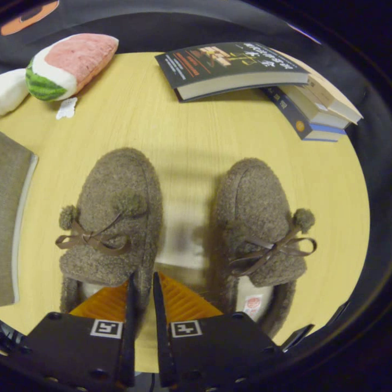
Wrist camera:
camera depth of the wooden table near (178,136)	227 millimetres
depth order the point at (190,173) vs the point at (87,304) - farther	The point at (190,173)
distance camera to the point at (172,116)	238 millimetres
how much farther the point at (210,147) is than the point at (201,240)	42 millimetres
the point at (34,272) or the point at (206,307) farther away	The point at (34,272)
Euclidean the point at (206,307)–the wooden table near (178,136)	223 millimetres
